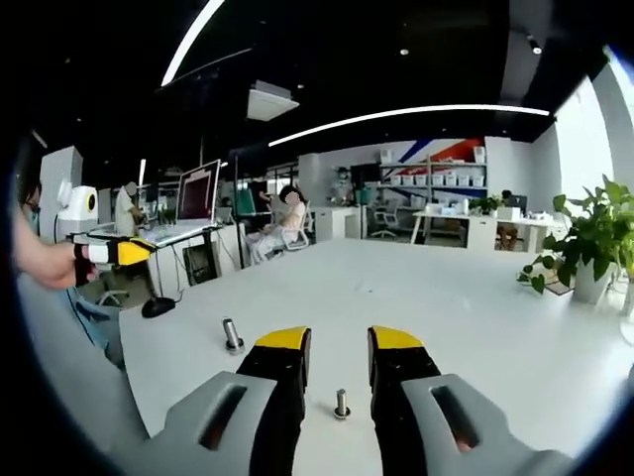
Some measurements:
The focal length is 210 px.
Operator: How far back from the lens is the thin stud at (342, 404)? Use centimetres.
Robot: 17.0
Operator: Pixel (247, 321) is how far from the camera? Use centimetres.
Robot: 39.2
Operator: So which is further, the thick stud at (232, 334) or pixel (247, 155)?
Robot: pixel (247, 155)
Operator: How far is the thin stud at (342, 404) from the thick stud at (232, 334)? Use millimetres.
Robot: 210
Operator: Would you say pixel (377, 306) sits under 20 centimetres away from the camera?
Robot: No
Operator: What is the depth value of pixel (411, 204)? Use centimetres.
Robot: 482.0
